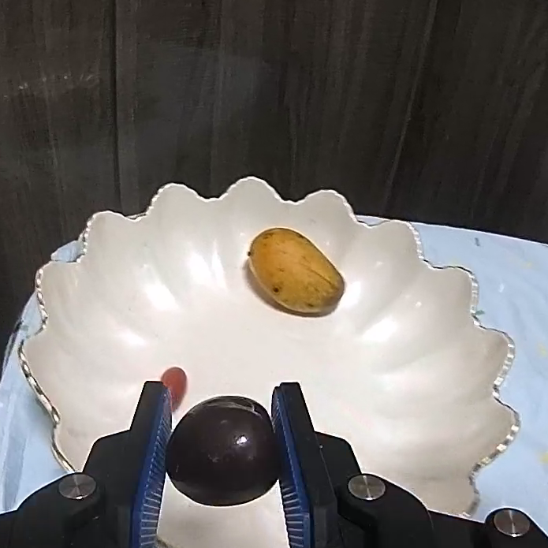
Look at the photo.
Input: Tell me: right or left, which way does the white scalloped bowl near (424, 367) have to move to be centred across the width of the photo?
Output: Left
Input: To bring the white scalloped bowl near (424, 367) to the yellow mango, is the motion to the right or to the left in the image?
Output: Left
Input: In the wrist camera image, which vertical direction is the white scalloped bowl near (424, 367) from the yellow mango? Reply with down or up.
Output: Down
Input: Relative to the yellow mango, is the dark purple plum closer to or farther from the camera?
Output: Closer
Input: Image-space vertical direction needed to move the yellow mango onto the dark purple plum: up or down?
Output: Down
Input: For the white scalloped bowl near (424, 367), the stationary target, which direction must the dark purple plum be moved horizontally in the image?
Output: Right
